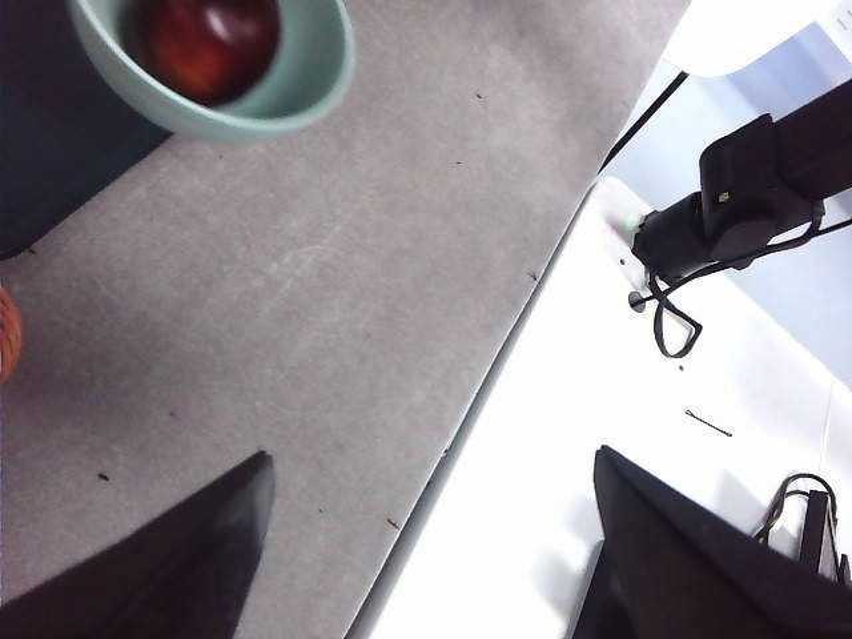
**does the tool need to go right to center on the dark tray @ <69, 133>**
nope

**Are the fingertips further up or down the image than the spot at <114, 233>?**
down

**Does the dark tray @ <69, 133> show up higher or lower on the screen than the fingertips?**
higher

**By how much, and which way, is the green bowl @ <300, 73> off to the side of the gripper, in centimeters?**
7.3 cm to the left

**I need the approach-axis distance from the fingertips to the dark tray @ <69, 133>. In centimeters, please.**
24.7 cm

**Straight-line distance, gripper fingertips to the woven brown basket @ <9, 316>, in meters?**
0.220 m

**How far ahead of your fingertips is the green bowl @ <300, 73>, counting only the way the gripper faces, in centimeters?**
24.3 cm

